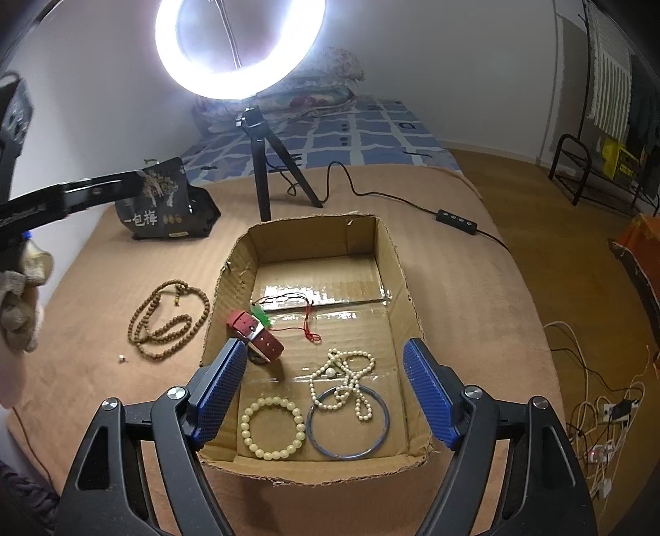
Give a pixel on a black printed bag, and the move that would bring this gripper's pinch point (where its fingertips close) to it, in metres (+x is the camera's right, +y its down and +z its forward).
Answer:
[164, 205], offset (-0.281, -0.155, 0.239)

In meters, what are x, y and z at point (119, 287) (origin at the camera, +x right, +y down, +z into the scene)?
(-0.364, 0.024, 0.341)

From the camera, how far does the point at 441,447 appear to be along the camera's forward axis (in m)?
0.166

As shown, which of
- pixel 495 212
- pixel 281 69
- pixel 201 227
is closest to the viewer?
pixel 281 69

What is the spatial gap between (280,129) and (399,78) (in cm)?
86.3

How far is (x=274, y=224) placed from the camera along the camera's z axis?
29.2 centimetres

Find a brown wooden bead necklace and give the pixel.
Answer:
(164, 322)

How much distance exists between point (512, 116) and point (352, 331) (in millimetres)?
1831

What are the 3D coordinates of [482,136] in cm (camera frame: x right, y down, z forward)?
(104.4, -91.0, 126.2)

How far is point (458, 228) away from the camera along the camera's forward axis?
0.351m

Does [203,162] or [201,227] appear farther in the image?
[203,162]

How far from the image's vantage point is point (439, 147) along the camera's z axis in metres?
0.613

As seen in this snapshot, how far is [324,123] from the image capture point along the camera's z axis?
2.761 feet

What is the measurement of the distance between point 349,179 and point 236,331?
38.1 centimetres

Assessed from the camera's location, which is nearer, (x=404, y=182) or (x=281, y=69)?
(x=281, y=69)

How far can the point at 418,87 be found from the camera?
1112 mm

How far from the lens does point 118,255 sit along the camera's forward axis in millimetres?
406

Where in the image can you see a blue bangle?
(351,449)

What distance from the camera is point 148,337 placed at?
0.869 feet

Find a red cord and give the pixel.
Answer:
(307, 330)

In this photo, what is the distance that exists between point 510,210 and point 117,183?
129.5 cm

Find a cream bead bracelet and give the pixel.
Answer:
[272, 429]

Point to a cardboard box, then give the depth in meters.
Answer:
(395,264), 0.237 meters
